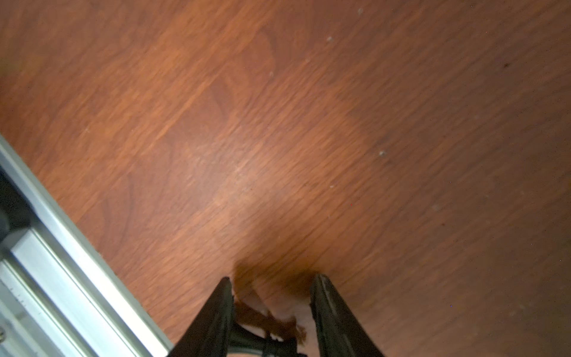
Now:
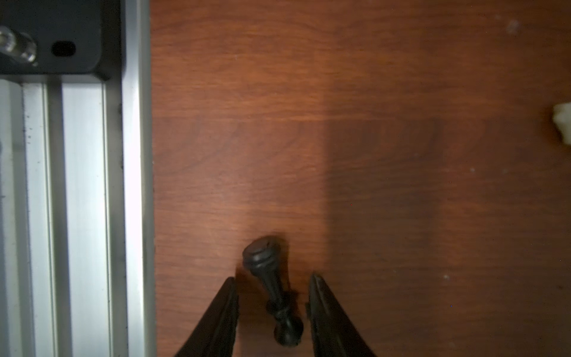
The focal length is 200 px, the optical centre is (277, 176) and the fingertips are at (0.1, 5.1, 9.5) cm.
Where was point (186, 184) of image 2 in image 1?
[131, 251]
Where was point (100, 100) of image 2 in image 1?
[38, 240]
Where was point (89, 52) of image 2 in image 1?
out of view
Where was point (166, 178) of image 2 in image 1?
[116, 258]
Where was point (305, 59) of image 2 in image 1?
[130, 84]
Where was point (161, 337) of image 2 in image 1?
out of view
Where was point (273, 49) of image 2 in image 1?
[104, 99]
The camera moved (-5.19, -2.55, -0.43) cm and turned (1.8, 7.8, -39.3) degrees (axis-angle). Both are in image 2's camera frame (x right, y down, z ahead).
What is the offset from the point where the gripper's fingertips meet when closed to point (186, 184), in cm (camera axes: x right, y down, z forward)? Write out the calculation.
Match in image 1: (131, 251)
Lens distortion: small
Corrected for the turn = (131, 251) rotated by (-1.8, -7.8, 39.3) degrees = (65, 133)
Parallax in x = 65 − 186 = -121 px
Pixels from centre = 65 − 277 = -212 px
Depth = (focal length × move right − pixels from centre × move ahead) ÷ parallax = (200 × (-5.19) − (-212) × (-0.43)) ÷ (-121) = (-1038 − 91.16) ÷ (-121) = -1129.16 ÷ (-121) = 9.3 cm
Right of the camera = (x − centre x) × depth ÷ focal length = (186 − 277) × 9.3 ÷ 200 = -4.2 cm
Down from the camera = (y − centre y) × depth ÷ focal length = (184 − 176) × 9.3 ÷ 200 = 0.4 cm
Offset = (right, down, depth) − fingertips = (-4.2, 0.4, 9.3) − (0.1, 5.1, 9.5) = (-4.3, -4.7, -0.2) cm
Is that point where the fingertips would close? no
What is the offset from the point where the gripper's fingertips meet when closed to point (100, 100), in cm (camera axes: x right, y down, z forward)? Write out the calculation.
Match in image 1: (38, 240)
Lens distortion: small
Corrected for the turn = (38, 240) rotated by (-1.8, -7.8, 39.3) degrees = (-25, 49)
Parallax in x = -25 − 100 = -125 px
Pixels from centre = -25 − 277 = -302 px
Depth = (focal length × move right − pixels from centre × move ahead) ÷ parallax = (200 × (-5.19) − (-302) × (-0.43)) ÷ (-125) = (-1038 − 129.86) ÷ (-125) = -1167.86 ÷ (-125) = 9.3 cm
Right of the camera ≈ -8.2 cm
Down from the camera ≈ -3.3 cm
Offset = (right, down, depth) − fingertips = (-8.2, -3.3, 9.3) − (0.1, 5.1, 9.5) = (-8.3, -8.4, -0.2) cm
Is that point where the fingertips would close? no
